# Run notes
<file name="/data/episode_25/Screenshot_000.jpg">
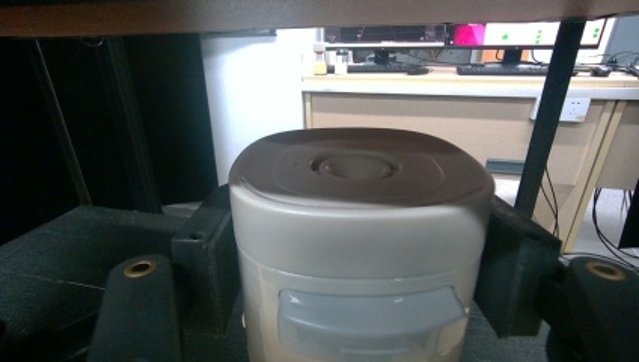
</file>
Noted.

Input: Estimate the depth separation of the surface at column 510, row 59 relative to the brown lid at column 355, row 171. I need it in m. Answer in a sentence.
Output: It's 1.57 m deeper.
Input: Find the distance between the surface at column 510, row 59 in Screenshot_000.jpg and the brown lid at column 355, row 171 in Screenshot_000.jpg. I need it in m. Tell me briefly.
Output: About 1.94 m.
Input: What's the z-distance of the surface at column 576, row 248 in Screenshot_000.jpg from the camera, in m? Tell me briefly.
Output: 1.45 m, roughly.
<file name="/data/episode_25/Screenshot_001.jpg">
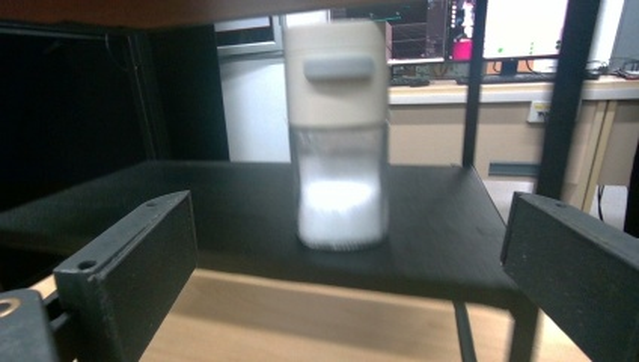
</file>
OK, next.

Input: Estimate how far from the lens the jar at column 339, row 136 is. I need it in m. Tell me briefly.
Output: Around 0.17 m.
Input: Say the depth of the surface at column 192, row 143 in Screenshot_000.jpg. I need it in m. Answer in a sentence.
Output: It's roughly 1.58 m from the lens.
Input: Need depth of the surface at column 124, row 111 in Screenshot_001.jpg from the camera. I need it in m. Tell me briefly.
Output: Estimated at 1.54 m.
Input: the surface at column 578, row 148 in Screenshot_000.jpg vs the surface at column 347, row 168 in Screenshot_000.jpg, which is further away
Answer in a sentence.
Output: The surface at column 578, row 148 in Screenshot_000.jpg is farther.
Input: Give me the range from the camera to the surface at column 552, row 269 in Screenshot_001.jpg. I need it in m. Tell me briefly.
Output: 0.08 m from the camera.
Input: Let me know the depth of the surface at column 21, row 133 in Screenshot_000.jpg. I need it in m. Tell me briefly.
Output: Maybe 1.29 m.
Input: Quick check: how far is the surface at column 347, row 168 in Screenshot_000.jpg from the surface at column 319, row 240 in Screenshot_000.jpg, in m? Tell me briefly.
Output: Best guess: 0.03 m.
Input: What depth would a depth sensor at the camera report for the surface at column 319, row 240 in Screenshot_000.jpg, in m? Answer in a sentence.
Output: The surface at column 319, row 240 in Screenshot_000.jpg sits about 0.06 m away.
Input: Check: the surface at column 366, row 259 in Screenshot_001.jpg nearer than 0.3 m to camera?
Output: Yes
